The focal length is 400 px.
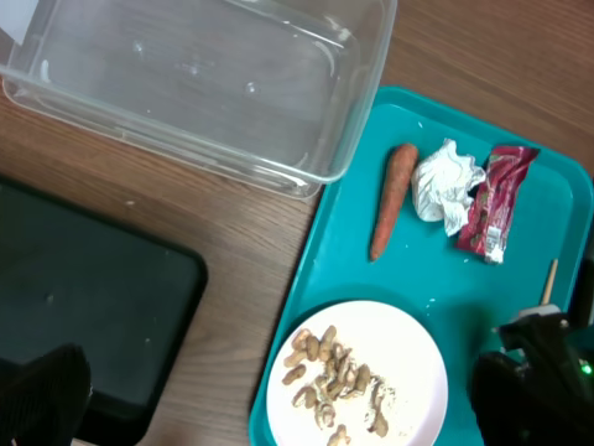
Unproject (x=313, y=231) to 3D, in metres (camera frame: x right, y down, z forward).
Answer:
(0.017, 0.008, 0.410)

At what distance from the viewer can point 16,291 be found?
1.191ft

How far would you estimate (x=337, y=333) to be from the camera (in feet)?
1.357

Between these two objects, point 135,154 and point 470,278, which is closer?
point 135,154

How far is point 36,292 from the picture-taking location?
0.366 meters

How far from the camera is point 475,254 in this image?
453 millimetres

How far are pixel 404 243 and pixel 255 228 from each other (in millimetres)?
161

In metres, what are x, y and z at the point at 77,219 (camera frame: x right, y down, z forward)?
(-0.210, -0.003, 0.376)

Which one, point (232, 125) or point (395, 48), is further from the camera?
point (395, 48)

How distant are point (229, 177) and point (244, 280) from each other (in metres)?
0.105

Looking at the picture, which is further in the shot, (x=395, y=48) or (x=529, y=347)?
(x=395, y=48)

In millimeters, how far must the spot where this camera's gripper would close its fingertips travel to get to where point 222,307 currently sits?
318

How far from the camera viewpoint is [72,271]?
14.69 inches

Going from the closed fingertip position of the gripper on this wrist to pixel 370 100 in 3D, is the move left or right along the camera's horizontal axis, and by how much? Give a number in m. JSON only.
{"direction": "right", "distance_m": 0.064}

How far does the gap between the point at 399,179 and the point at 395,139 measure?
0.054m

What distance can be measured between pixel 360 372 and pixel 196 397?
0.547 feet

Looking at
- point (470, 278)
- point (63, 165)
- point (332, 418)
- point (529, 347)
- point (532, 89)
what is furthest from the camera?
point (532, 89)

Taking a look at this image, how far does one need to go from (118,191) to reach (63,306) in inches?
4.74

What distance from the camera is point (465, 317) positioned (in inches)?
17.58

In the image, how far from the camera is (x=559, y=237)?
475 mm

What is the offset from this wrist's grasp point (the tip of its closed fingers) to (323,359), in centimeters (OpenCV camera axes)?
(3.1, 10.5, 31.3)

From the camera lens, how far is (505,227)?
1.450ft

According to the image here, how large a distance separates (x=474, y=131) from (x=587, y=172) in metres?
0.158

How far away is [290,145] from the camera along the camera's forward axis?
419mm

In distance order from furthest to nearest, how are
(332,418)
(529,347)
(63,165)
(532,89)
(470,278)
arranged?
(532,89), (470,278), (332,418), (63,165), (529,347)

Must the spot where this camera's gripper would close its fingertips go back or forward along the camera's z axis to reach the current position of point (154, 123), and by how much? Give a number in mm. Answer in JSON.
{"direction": "forward", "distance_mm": 206}

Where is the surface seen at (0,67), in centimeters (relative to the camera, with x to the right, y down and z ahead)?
(-21.6, -11.3, 28.3)
